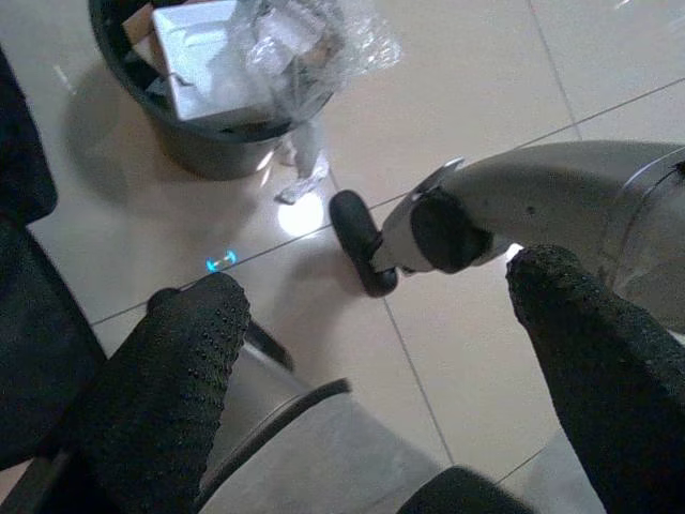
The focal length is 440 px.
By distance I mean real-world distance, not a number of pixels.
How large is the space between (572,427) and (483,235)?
293 mm

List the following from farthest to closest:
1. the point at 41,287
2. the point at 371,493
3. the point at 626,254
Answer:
the point at 41,287, the point at 626,254, the point at 371,493

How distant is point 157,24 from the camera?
1.394ft

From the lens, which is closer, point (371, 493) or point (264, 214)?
point (371, 493)

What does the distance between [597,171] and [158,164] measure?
547mm

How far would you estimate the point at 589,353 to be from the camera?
0.074 m

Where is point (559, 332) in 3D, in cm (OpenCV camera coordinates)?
(4.0, 1.4, 8.2)

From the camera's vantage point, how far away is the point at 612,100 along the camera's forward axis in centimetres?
85.4

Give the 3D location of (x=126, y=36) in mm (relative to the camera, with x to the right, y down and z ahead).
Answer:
(-226, -228, 446)

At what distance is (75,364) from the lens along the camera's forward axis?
52.2cm

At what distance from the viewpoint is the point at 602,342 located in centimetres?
7.1

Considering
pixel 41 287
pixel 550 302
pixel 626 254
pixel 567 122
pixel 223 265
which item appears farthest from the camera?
pixel 567 122

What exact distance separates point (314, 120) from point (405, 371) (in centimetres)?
44.1

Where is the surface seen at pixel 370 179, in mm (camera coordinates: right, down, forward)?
(40, -123, 689)

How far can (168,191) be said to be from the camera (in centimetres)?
60.3

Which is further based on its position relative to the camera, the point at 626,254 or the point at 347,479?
the point at 626,254

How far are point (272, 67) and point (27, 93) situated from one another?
0.371m

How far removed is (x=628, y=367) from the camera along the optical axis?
6.5 centimetres

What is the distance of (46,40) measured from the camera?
0.558 m

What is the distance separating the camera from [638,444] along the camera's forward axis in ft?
0.210

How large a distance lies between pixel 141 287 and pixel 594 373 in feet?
1.997

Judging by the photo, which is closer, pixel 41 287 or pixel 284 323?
pixel 41 287

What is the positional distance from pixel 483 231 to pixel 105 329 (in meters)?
0.497
